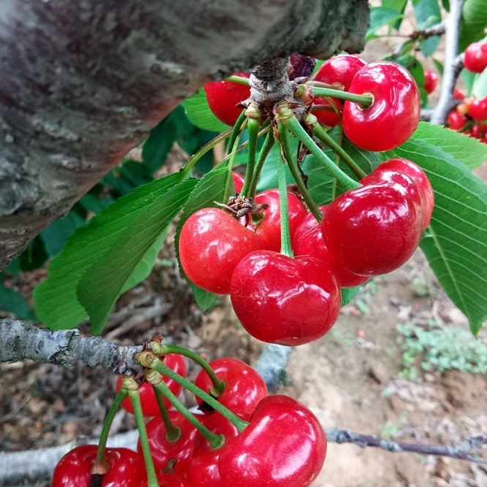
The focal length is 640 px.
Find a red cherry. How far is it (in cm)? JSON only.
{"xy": [274, 454], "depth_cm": 14.5}
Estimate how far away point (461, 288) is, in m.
0.205
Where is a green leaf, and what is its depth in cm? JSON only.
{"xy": [466, 235], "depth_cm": 18.4}
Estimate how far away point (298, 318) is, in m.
0.134
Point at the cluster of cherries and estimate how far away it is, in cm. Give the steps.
Location: (326, 234)
Edges: (240, 320), (413, 81)
Size in the image = √((413 − 240)² + (320 − 81)²) = 295 px
True size ≈ 6.5 cm
Distance from the camera = focal length × true size / size in the image = 640 × 6.5 / 295 = 14.1 cm
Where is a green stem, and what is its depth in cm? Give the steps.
Location: (283, 205)
Edges: (283, 131), (289, 256)
Size in the image = √((289 − 283)² + (256 − 131)²) = 125 px
True size ≈ 2.8 cm
Distance from the camera = focal length × true size / size in the image = 640 × 2.8 / 125 = 14.3 cm
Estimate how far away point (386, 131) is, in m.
0.146
